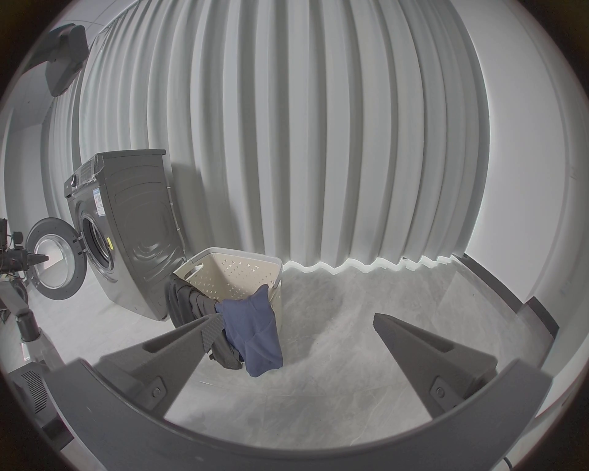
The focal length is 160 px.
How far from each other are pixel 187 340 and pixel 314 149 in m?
0.917

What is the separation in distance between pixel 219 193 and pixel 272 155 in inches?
16.30

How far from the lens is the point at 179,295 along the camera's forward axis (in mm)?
427

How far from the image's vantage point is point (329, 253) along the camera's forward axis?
106.7 cm

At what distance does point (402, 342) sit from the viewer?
0.223 feet

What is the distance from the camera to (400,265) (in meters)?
1.100

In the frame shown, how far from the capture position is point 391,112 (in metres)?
0.659

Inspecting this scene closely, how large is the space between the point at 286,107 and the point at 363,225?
855 millimetres

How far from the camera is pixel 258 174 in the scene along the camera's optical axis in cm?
90.7

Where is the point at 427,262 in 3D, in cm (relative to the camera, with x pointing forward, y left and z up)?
(106.7, -108.3, -21.9)

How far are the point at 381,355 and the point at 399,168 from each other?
1014 millimetres

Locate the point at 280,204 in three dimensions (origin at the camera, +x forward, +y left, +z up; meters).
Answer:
(0.934, 0.084, 0.183)

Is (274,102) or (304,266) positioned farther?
(304,266)

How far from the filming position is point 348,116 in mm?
690

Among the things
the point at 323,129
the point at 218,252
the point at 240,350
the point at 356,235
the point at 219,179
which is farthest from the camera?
the point at 356,235

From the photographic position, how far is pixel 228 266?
0.690m

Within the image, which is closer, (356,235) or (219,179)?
(219,179)

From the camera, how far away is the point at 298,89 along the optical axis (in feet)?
2.208

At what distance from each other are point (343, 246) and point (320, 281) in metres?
0.279

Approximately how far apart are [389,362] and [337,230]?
74.6 centimetres

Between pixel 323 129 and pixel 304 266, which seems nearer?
pixel 323 129

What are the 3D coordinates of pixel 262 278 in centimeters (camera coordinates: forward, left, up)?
(65.3, 13.6, -18.1)

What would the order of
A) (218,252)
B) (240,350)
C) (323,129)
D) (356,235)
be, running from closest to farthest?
(240,350) < (218,252) < (323,129) < (356,235)
